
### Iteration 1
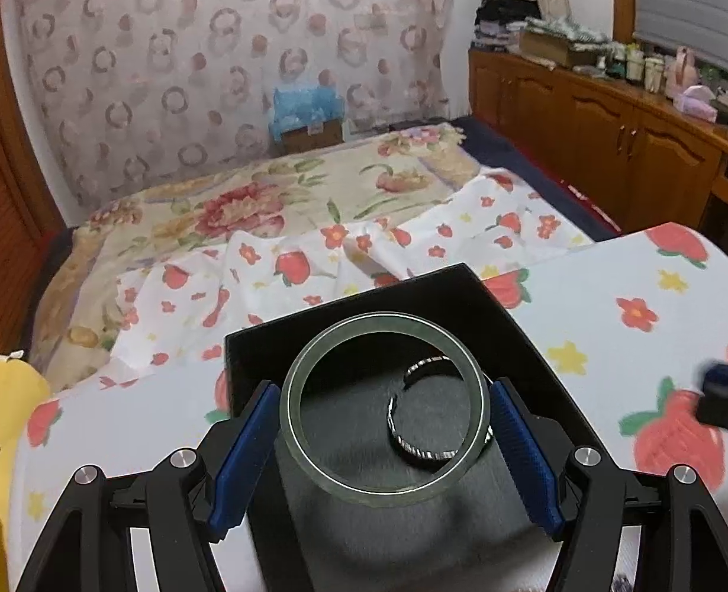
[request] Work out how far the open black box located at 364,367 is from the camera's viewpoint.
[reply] 198 mm from the camera.
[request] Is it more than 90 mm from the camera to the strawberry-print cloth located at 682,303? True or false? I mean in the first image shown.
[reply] true
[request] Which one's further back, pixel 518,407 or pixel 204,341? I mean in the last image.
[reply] Pixel 204,341 sits farther back.

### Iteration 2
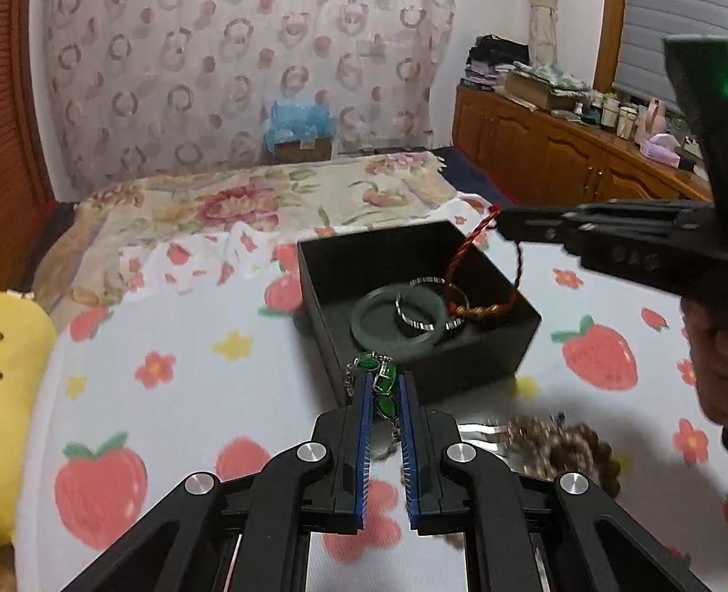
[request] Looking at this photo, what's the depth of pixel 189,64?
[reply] Pixel 189,64 sits about 1441 mm away.
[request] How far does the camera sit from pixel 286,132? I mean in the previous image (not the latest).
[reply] Somewhere near 1604 mm.
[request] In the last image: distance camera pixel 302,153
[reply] That's 1725 mm.
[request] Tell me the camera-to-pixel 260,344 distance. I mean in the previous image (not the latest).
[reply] Roughly 172 mm.
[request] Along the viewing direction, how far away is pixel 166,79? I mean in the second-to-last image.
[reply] The depth is 1373 mm.
